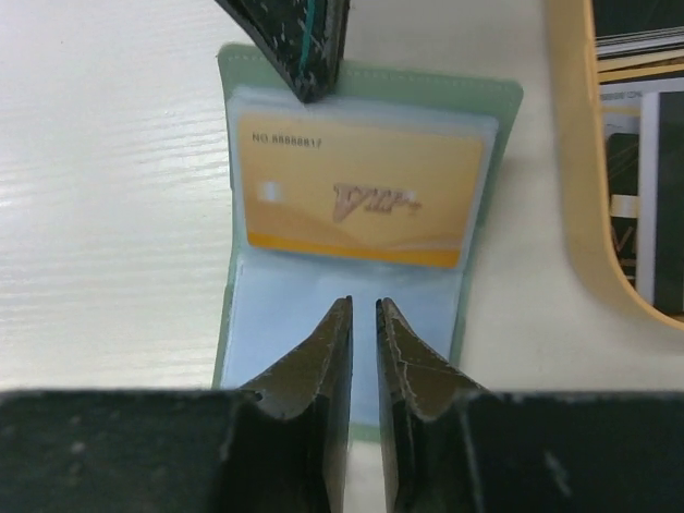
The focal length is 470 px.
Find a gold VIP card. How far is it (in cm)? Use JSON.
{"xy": [362, 188], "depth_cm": 17.2}
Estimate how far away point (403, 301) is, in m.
0.20
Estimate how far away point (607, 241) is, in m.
0.16
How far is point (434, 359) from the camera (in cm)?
9.4
